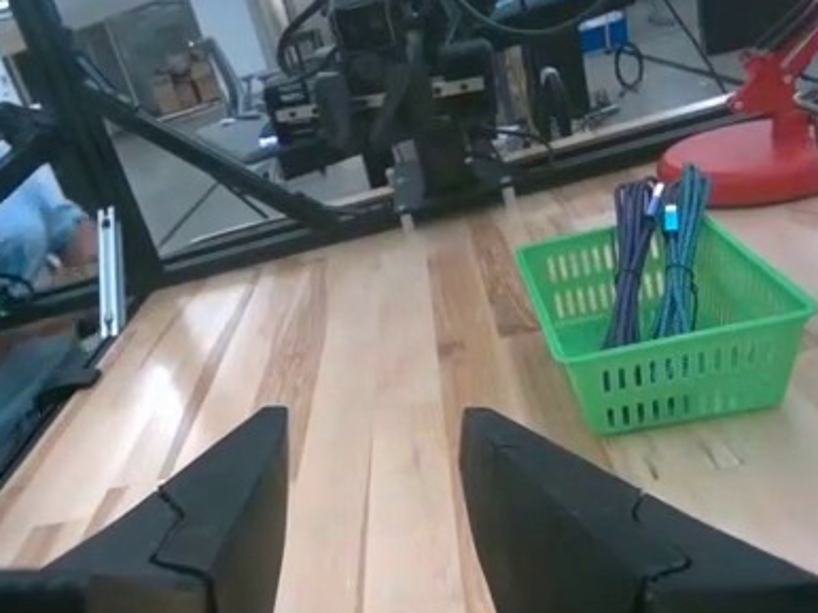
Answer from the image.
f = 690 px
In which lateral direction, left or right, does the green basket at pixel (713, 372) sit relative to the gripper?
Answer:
Right.
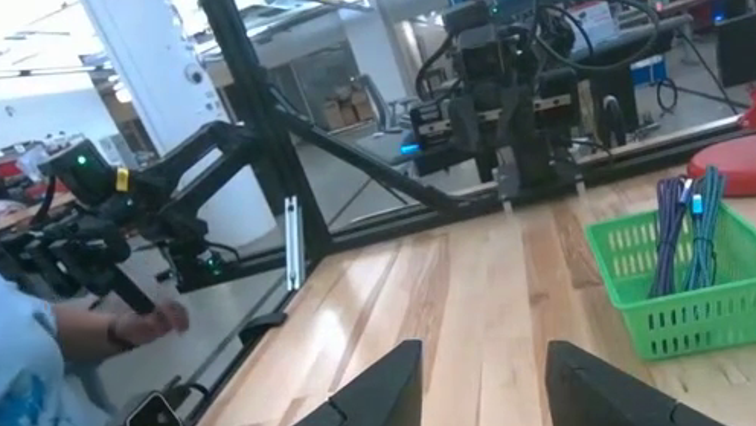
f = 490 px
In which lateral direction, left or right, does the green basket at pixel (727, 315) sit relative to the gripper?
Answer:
Right.
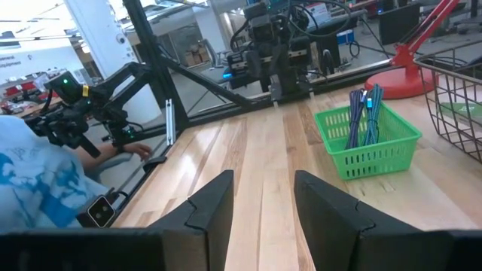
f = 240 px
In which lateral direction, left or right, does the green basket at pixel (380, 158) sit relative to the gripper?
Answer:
Right.
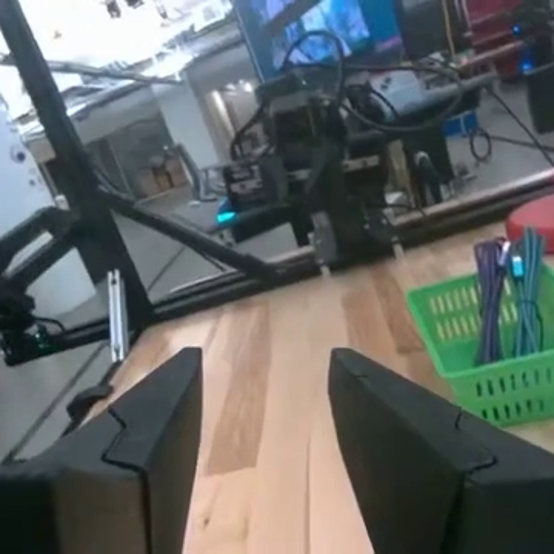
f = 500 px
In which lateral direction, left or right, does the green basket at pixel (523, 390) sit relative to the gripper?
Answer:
Right.
